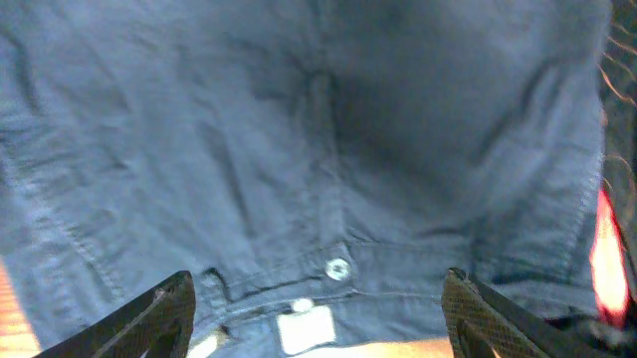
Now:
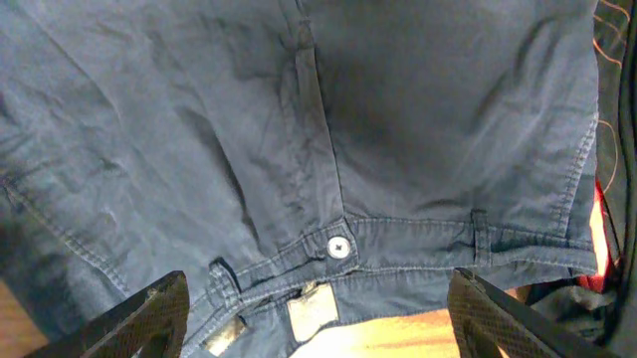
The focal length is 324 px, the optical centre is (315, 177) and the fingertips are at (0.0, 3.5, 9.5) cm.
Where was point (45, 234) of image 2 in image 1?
[47, 223]
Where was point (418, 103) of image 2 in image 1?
[427, 132]
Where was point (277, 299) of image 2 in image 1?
[268, 312]
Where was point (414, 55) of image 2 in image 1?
[425, 87]
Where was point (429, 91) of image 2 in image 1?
[438, 122]
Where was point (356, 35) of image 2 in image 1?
[372, 66]
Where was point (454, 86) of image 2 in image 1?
[462, 117]
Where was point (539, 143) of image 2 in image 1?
[543, 179]
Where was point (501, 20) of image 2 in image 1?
[508, 59]
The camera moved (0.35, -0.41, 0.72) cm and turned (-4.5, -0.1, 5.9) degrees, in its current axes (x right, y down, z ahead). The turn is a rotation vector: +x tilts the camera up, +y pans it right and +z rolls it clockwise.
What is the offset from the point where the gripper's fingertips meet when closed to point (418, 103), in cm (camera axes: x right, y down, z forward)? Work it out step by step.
Match in image 1: (427, 132)
Lens distortion: small
With the camera's turn undone = (427, 132) rotated by (4.5, 0.1, -5.9) degrees = (423, 94)
Parallax in y = 94 − 103 = -9 px, too small to triangulate
Depth by eye ≈ 24.9 cm
Right of the camera = (x − centre x) × depth / focal length = (418 − 315) × 24.9 / 324 = 7.9 cm
Down from the camera = (y − centre y) × depth / focal length = (103 − 177) × 24.9 / 324 = -5.7 cm
From the fingertips = (right, down, depth) − fingertips = (7.9, -5.7, 24.9) − (0.0, 3.5, 9.5) = (7.9, -9.2, 15.4) cm
Would the fingertips close on that exact spot? no
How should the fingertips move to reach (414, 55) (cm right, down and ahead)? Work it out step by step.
Match in image 1: (425, 87)
Lens distortion: small
With the camera's turn undone = (425, 87) rotated by (4.5, 0.1, -5.9) degrees = (417, 48)
Parallax in y = 48 − 55 = -7 px, too small to triangulate
Depth by eye ≈ 24.9 cm
Right of the camera ≈ 7.7 cm
Down from the camera ≈ -9.5 cm
From the fingertips = (right, down, depth) − fingertips = (7.7, -9.5, 24.9) − (0.0, 3.5, 9.5) = (7.7, -13.0, 15.4) cm
Would the fingertips close on that exact spot? no
